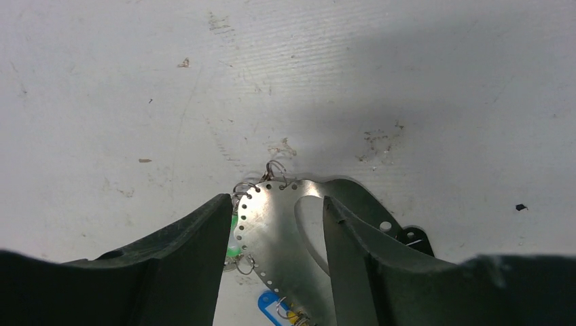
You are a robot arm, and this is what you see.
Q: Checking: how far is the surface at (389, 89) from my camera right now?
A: From where the picture was taken, the surface at (389, 89) is about 19.1cm away.
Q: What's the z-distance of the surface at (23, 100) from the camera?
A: The distance from the camera to the surface at (23, 100) is 26.0cm.
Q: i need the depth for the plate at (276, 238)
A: From the viewpoint of this photo, the plate at (276, 238) is 24.8cm away.
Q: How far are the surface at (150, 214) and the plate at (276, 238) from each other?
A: In the real scene, the surface at (150, 214) and the plate at (276, 238) are separated by 12.1cm, point to point.
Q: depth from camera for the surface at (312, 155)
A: The scene depth at the surface at (312, 155) is 21.7cm.
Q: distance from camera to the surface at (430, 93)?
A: From the lens, the surface at (430, 93) is about 18.6cm away.
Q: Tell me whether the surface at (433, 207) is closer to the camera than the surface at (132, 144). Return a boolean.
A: True
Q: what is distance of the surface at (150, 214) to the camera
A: Along the camera's viewing axis, the surface at (150, 214) is 27.1cm out.
